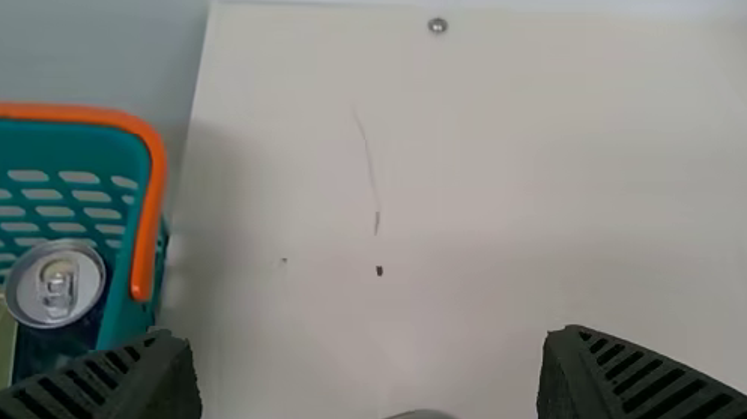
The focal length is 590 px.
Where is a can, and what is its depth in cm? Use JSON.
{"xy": [57, 280], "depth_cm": 32.9}
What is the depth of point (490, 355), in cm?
33.7
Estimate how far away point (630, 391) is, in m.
0.097
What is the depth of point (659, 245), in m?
0.373
